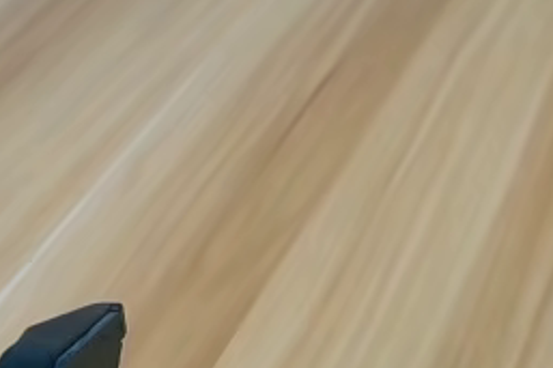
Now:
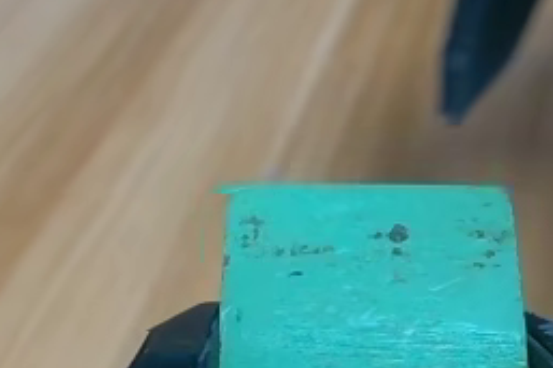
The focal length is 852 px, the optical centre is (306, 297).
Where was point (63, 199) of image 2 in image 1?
[440, 12]
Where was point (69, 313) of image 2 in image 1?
[472, 97]
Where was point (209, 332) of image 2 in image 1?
on the gripper
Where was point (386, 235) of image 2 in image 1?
out of view
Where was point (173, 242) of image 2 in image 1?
out of view
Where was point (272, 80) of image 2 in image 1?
out of view
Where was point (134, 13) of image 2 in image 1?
out of view
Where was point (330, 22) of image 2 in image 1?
out of view
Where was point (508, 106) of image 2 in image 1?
out of view
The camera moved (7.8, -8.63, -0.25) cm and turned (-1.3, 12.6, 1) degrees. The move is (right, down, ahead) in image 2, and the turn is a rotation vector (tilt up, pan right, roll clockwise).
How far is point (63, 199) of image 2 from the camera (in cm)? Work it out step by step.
Same point in image 1: (440, 12)
Lens distortion: small
Corrected for the turn = (440, 12) rotated by (1.3, -12.6, -1) degrees = (247, -8)
Shift in y = -8 - 199 = -207 px
Pixels from centre = -8 - 297 = -305 px
Depth = (focal length · move down - pixels from centre · move ahead) / shift = (852 · (-8.63) - (-305) · (-0.25)) / (-207) = (-7352.76 - 76.25) / (-207) = -7429.01 / (-207) = 35.9 cm
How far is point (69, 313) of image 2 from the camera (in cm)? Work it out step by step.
Same point in image 1: (472, 97)
Lens distortion: small
Corrected for the turn = (472, 97) rotated by (1.3, -12.6, -1) degrees = (279, 79)
Shift in y = 79 - 313 = -234 px
Pixels from centre = 79 - 297 = -218 px
Depth = (focal length · move down - pixels from centre · move ahead) / shift = (852 · (-8.63) - (-218) · (-0.25)) / (-234) = (-7352.76 - 54.5) / (-234) = -7407.26 / (-234) = 31.7 cm
